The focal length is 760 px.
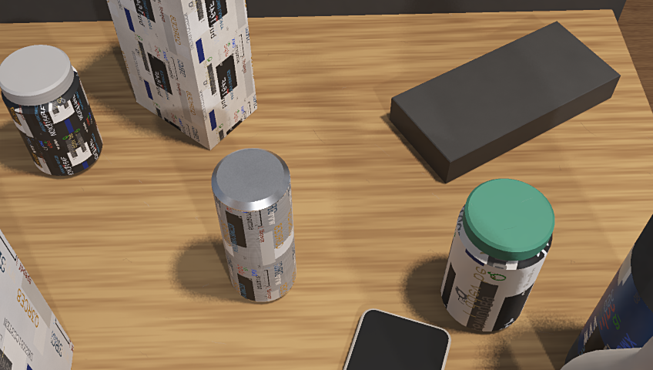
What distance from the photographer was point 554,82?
27.38 inches

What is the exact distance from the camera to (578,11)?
0.802 meters

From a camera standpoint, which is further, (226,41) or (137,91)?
(137,91)

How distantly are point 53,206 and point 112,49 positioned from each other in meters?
0.195

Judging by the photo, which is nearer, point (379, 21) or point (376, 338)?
point (376, 338)

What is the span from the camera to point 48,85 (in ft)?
1.937

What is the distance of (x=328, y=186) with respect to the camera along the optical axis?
26.17 inches

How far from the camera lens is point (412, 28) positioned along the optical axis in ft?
2.580

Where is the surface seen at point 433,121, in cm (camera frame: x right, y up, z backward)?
(9.5, 5.6, -66.7)

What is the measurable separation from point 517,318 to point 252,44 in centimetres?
38.3

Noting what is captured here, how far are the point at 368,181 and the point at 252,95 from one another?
0.447 ft

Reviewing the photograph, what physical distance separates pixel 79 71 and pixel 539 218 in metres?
0.478

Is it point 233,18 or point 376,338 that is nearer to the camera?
point 376,338

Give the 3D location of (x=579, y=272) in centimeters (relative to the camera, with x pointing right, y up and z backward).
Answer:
(20.5, -7.1, -61.3)

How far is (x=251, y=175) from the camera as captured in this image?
19.81 inches

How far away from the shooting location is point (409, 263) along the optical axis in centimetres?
61.8

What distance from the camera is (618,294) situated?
454 mm
